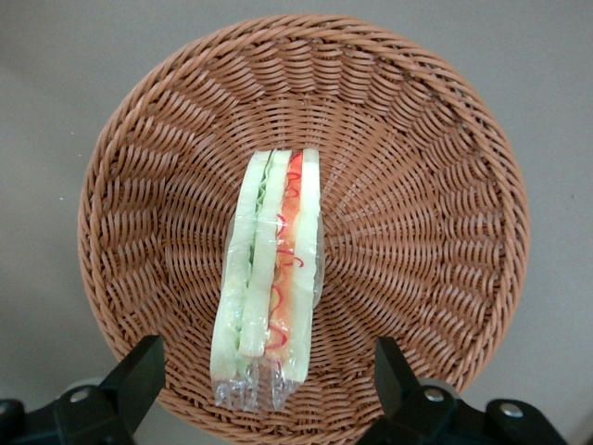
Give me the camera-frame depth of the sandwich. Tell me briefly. 0.189 m or so.
